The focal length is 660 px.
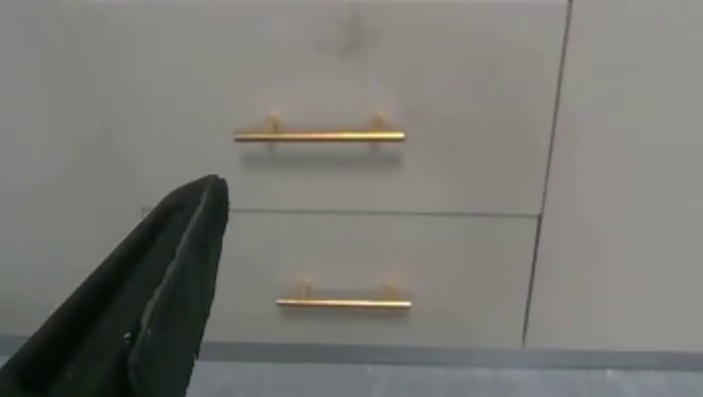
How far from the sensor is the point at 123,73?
2.001 ft

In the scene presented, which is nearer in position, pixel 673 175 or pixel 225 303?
pixel 673 175

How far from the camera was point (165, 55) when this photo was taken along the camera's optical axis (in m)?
0.591

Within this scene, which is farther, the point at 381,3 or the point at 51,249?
the point at 51,249

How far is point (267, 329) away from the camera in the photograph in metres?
0.853

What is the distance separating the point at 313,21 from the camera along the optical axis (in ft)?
1.813

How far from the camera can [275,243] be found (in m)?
0.739

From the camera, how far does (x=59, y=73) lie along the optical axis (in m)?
0.619

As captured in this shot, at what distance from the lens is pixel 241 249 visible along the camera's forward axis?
2.457ft

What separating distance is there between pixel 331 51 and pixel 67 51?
0.755ft

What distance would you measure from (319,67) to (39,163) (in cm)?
31.6

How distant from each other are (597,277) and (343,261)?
292mm

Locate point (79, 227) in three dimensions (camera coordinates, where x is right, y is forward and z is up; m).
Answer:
(-0.295, 0.756, -0.032)

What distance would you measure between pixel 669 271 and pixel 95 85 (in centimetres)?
62.5

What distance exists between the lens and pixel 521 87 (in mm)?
569

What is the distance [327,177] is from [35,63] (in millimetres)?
276

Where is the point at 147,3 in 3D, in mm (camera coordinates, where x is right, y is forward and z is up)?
(-164, 561, 159)

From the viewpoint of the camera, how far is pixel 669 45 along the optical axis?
0.528m

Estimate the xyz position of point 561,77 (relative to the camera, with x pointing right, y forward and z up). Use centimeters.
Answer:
(18.5, 56.1, 10.7)

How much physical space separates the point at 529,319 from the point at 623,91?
0.340 m

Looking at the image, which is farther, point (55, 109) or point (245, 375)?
point (245, 375)
